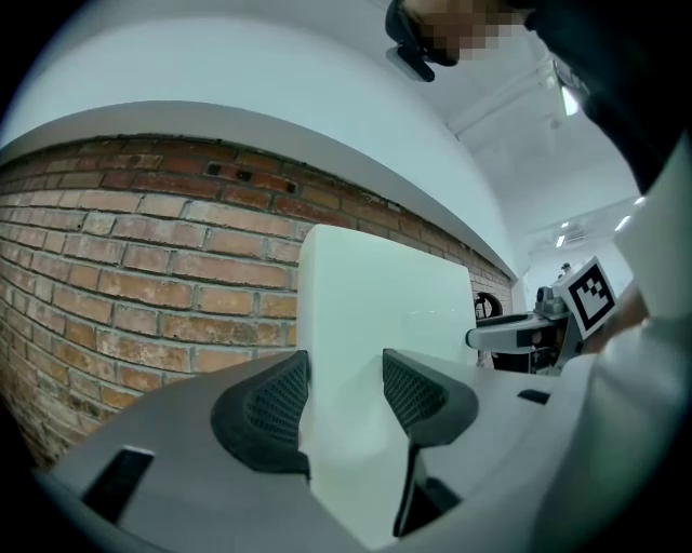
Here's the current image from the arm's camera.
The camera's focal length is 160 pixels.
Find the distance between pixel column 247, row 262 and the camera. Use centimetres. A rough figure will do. 30 centimetres
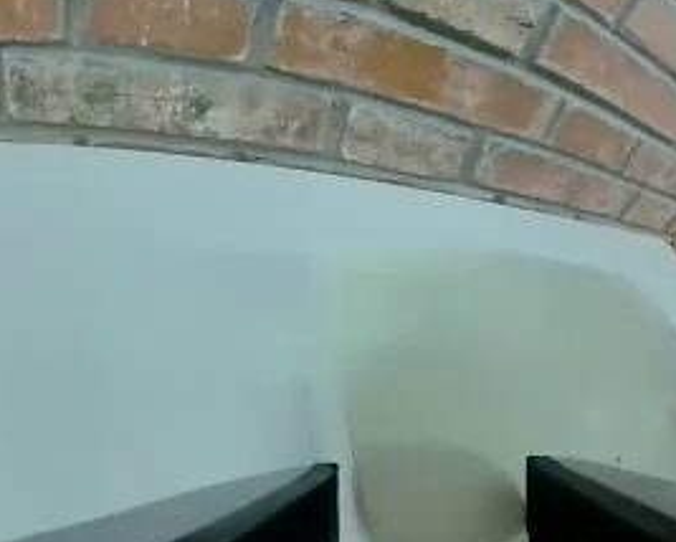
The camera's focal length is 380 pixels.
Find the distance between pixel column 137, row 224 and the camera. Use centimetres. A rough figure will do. 24 centimetres
